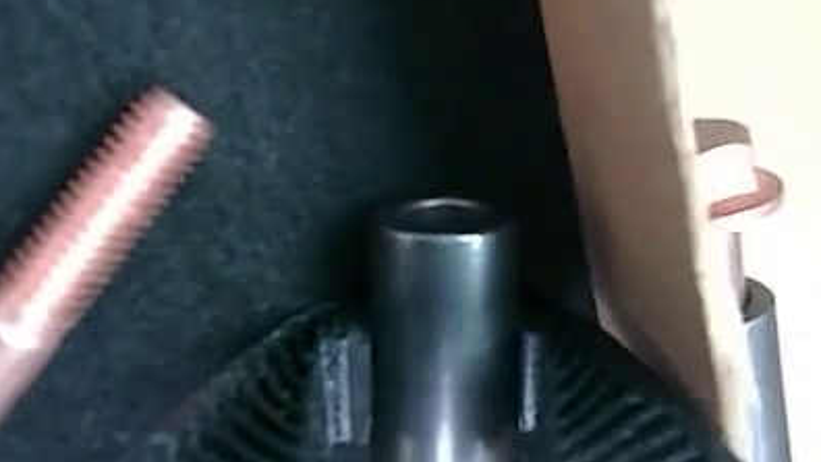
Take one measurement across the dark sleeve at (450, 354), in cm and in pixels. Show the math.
Physical size ~ 1.8 cm
Edges: (374, 356), (519, 353)
Apparent size = sqrt((519 - 374)**2 + (356 - 353)**2) = 145 px
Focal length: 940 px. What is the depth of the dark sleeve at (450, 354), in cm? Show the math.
Distance from the camera = focal length * physical size / apparent size = 940 * 1.8 / 145 = 11.7 cm
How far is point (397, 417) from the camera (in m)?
0.12
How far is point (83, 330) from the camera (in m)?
0.12
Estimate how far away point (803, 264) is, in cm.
15.0
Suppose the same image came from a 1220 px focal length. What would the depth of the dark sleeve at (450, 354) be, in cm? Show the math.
Distance from the camera = focal length * physical size / apparent size = 1220 * 1.8 / 145 = 15.1 cm
